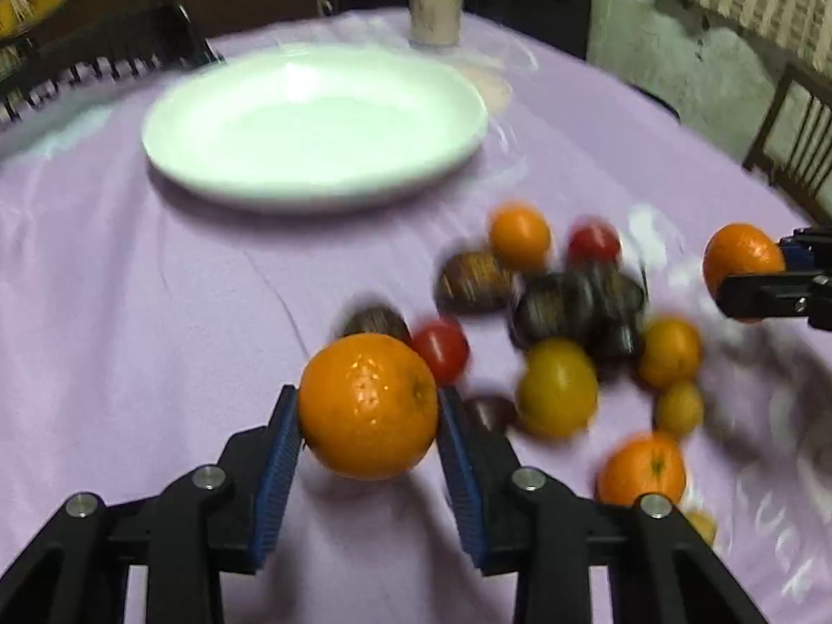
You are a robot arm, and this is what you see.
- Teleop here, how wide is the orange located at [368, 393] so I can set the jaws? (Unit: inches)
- Around 1.4 inches
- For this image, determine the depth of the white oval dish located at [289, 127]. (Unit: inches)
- Around 12.9 inches
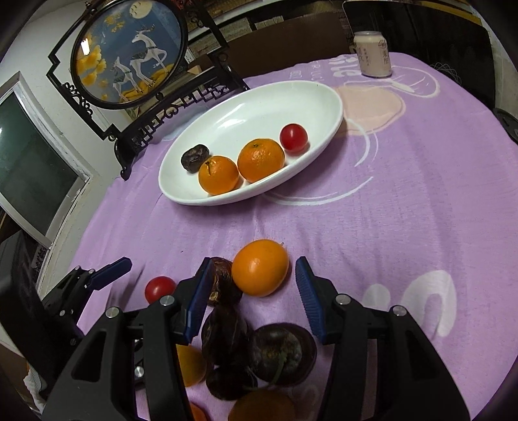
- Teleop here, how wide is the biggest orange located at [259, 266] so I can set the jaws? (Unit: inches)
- Around 1.5 inches
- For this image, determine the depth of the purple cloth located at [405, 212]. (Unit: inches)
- Around 4.7 inches
